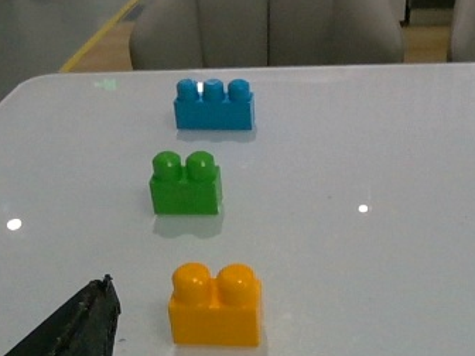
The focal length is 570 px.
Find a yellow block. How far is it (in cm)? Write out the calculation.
Location: (215, 303)
Opposite edges: (168, 305), (260, 305)
Size in the image = 260 − 168 = 92 px
True size ≈ 6.5 cm
Depth = focal length × true size ÷ size in the image = 570 × 6.5 ÷ 92 = 40.3 cm
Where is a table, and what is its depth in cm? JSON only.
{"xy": [433, 160], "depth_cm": 63.8}
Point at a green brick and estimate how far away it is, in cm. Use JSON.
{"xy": [185, 185], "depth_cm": 53.4}
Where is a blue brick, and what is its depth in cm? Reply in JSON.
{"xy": [215, 102], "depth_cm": 68.5}
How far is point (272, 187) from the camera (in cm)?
59.5
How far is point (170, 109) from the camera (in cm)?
77.8
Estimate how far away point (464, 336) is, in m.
0.415
